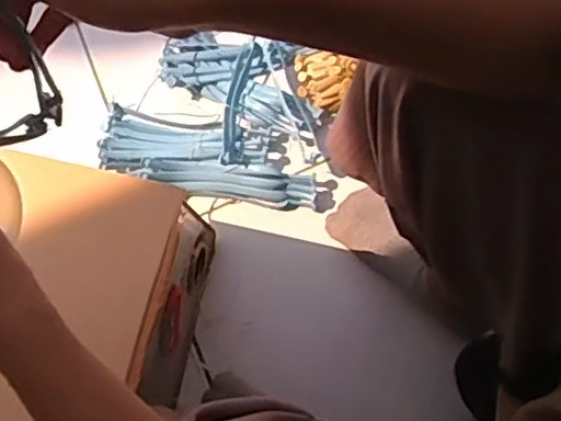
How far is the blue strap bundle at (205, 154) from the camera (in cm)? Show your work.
Endpoints: (100, 140), (335, 184)
True size ~ 28.2 cm
Size in pixels = sqrt((335 - 100)**2 + (184 - 140)**2) = 239 px
Focal length ~ 670 px
Depth = focal length * true size / size in pixels = 670 * 28.2 / 239 = 79.1 cm
